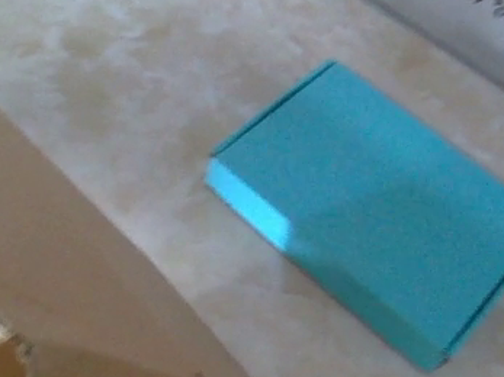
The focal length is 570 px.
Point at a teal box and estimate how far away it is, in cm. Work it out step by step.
Pixel: (410, 234)
Endpoints: (262, 113), (494, 302)
Apparent size = sqrt((494 - 262)^2 + (302 - 113)^2) = 299 px
True size ≈ 19.8 cm
Depth = focal length * true size / apparent size = 570 * 19.8 / 299 = 37.7 cm
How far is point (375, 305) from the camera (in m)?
0.348
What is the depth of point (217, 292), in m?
0.364
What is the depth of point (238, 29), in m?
0.472
